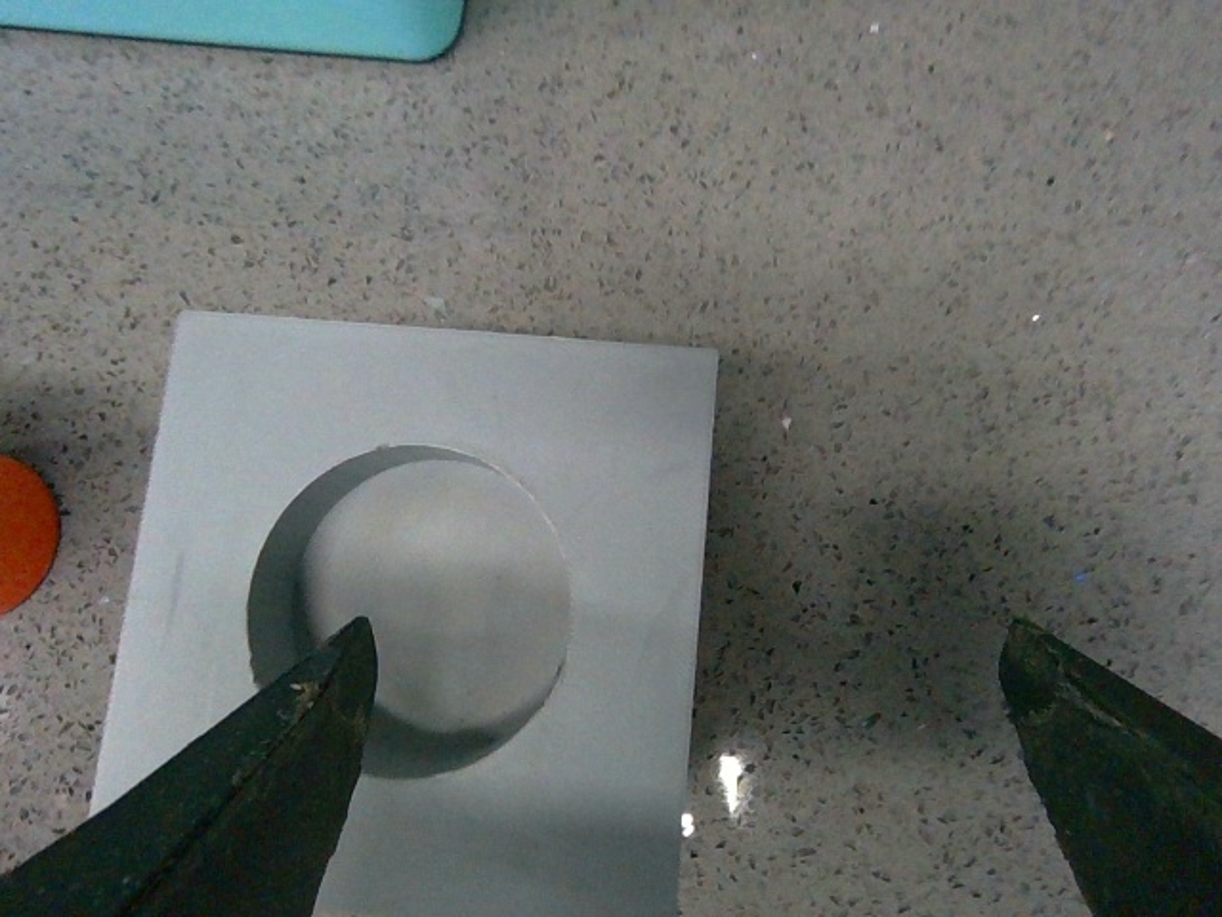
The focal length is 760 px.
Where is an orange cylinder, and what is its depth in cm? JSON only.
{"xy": [21, 537], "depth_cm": 18.9}
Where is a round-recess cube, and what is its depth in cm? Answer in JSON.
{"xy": [611, 480], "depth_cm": 11.7}
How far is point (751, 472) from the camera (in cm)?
19.5
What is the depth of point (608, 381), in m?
0.120
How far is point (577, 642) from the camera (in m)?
0.114
